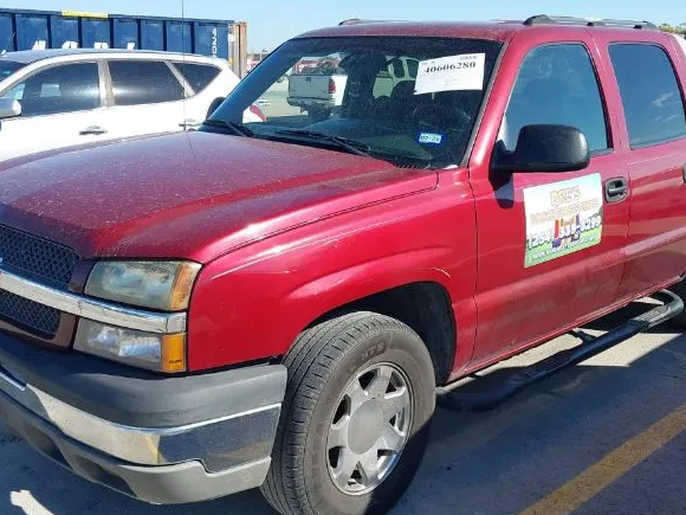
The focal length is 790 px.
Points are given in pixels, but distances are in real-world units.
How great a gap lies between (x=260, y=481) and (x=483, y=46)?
2055 mm

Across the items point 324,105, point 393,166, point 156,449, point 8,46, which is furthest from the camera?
point 8,46

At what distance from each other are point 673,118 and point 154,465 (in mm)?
3371

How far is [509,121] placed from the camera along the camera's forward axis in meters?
3.33

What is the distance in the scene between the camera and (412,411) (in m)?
3.06

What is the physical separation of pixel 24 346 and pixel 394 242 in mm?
1300

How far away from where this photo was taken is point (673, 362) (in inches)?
188

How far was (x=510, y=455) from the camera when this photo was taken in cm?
365

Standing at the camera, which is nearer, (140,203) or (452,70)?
(140,203)

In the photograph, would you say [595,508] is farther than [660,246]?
No

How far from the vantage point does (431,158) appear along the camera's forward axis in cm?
316

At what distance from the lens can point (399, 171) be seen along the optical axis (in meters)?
3.04

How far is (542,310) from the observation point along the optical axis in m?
3.57

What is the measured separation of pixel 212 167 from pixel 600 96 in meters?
1.95

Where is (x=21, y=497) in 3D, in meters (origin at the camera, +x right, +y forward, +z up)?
(-1.30, 3.18, -0.97)

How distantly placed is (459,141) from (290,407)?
1.31 m

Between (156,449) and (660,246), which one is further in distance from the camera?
(660,246)

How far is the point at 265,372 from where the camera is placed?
2.46m

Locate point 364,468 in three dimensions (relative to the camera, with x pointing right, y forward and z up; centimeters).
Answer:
(8, 297, -79)

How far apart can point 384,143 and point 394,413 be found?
43.6 inches

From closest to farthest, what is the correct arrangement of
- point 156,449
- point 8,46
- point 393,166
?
point 156,449 → point 393,166 → point 8,46

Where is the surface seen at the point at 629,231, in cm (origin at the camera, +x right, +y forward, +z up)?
(141, 393, 13)

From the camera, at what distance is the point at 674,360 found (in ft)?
15.8
